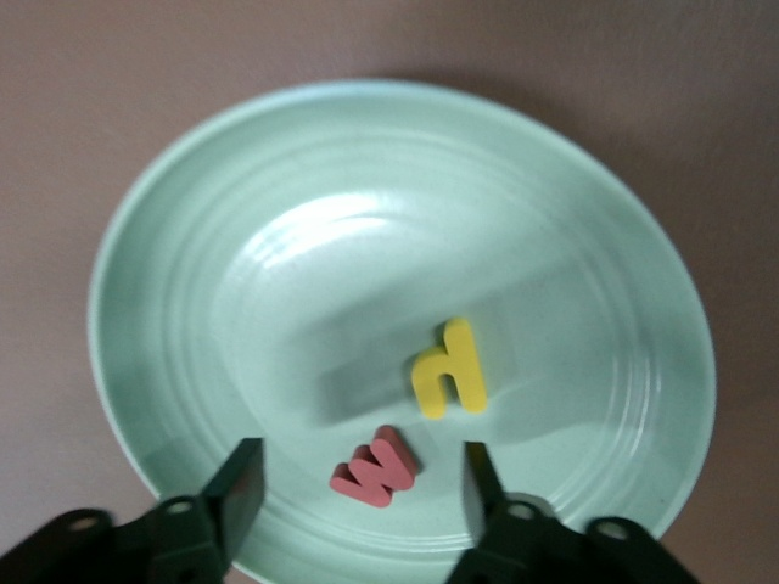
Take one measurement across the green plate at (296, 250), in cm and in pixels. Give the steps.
True size: about 18.8 cm
Opposite edges: (100, 392), (683, 267)
Size in the image = sqrt((683 - 100)^2 + (392 - 267)^2) = 596 px
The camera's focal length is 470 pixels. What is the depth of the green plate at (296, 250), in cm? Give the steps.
Depth = focal length * true size / size in the image = 470 * 18.8 / 596 = 14.8 cm
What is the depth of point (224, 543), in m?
0.119
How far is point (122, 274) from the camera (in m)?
0.155
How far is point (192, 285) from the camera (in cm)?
16.8
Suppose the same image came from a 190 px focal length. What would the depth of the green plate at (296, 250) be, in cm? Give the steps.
Depth = focal length * true size / size in the image = 190 * 18.8 / 596 = 6.0 cm
